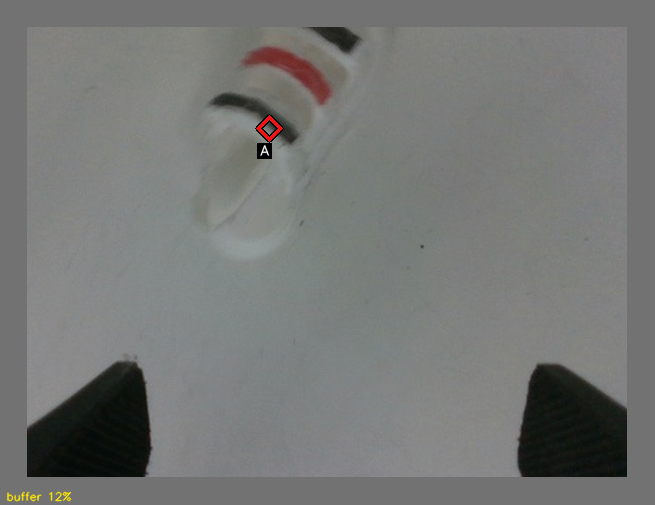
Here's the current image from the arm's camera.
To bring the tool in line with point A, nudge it left.
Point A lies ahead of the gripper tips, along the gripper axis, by 13.0 centimetres.
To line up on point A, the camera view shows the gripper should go up.
